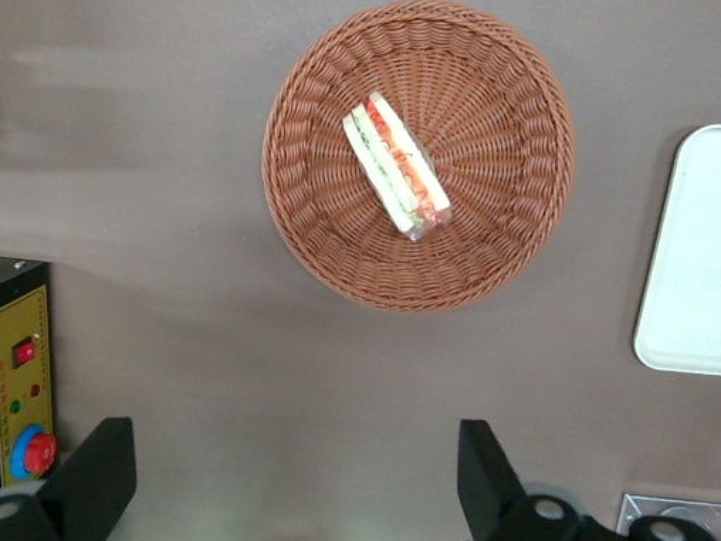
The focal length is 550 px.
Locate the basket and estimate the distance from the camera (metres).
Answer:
(310,209), 0.569 metres

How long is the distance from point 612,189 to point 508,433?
301 mm

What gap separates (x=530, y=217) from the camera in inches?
21.56

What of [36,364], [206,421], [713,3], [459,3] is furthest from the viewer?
[206,421]

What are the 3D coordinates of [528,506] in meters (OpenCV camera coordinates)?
(0.032, 0.046, 0.109)

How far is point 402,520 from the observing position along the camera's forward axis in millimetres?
696

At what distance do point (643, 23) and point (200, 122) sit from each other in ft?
1.484

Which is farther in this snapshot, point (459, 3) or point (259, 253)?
point (259, 253)

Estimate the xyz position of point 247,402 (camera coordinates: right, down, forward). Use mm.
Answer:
(-135, 157, 658)

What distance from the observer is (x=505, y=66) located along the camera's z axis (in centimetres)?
50.9

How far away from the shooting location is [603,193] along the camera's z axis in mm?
578

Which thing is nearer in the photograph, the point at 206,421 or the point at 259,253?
the point at 259,253

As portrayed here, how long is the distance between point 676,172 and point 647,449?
0.323 meters

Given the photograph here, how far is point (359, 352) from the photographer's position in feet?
2.087

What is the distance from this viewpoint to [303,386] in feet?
2.133

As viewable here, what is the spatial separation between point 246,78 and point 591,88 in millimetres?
348

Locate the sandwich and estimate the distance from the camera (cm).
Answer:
(396, 166), 48.4 cm

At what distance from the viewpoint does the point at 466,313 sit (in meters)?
0.619

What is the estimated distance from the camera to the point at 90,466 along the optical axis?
0.122 meters
